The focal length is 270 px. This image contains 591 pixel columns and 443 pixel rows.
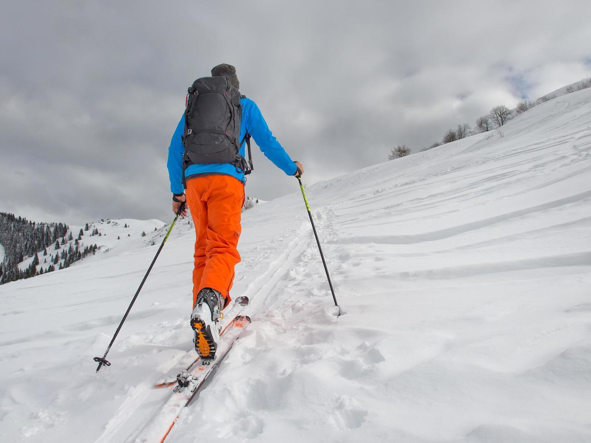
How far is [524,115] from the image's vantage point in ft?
73.4

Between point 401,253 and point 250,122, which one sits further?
point 401,253

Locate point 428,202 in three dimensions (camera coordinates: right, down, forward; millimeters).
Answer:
(3297, -483, 6869)

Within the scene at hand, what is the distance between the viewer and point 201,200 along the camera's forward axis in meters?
2.26

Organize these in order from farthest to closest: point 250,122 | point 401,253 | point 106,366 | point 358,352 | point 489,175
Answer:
point 489,175
point 401,253
point 250,122
point 106,366
point 358,352

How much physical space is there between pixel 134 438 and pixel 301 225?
311 inches

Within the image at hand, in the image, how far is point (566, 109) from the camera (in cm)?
1750

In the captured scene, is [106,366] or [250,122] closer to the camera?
[106,366]

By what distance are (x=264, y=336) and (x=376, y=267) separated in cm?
162

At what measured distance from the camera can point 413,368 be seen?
4.27 ft

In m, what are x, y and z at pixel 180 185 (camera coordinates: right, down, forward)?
(-1.18, -0.37, 2.78)

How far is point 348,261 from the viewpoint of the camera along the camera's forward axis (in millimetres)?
3725

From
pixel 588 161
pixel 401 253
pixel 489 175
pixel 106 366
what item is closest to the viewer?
pixel 106 366

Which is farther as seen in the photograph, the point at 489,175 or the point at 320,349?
the point at 489,175

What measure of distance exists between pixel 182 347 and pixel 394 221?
190 inches

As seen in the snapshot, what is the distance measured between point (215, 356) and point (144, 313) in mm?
1628

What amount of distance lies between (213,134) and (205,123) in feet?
0.37

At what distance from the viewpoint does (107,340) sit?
2.34 meters

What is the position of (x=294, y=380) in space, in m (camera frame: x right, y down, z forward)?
(-0.01, 0.80, 1.38)

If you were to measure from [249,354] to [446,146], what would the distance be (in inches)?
1164

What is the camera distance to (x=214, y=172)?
2.22m

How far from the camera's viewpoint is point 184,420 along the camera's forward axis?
1358 millimetres

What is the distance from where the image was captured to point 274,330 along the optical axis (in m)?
2.21
